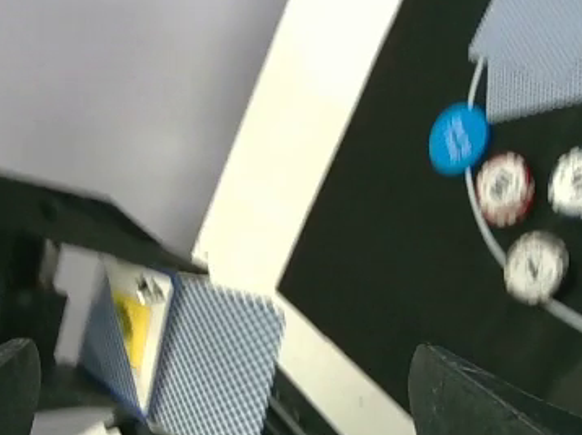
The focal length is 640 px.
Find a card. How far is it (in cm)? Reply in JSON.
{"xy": [550, 43], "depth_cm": 43.2}
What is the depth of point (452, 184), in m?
0.484
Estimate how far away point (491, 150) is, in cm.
45.9
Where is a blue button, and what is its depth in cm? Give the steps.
Pixel: (460, 138)
Edge pixels: (458, 103), (458, 174)
Size in pixels = 174 - 103 = 71 px
Physical size ≈ 5.6 cm
Depth = focal length · physical size / size in pixels = 640 · 5.6 / 71 = 50.5 cm
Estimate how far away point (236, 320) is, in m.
0.244
